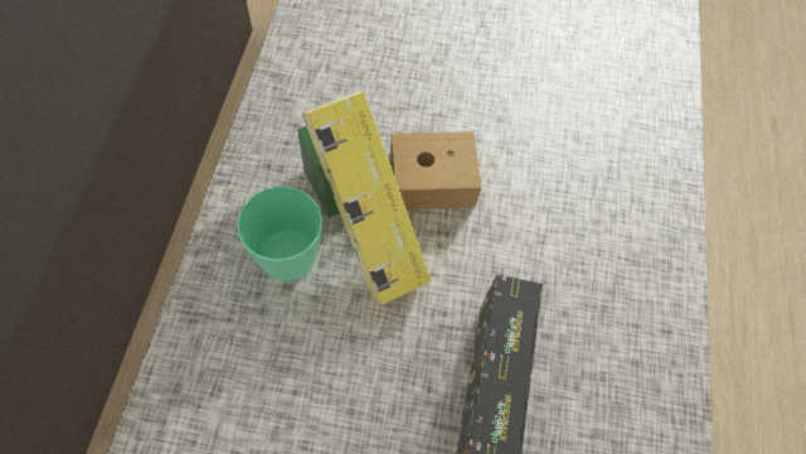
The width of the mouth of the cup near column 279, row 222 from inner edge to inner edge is 9.5 cm.
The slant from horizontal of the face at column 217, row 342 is 0 deg.
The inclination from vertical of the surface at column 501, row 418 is 90 deg.
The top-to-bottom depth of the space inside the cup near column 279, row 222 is 9.2 cm.
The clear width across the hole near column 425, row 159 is 2.5 cm.
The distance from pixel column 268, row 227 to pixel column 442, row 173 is 24.0 cm.
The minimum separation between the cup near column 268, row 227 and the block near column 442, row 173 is 11.0 cm.
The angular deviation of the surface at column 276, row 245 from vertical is 90 deg.
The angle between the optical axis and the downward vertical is 27 deg.
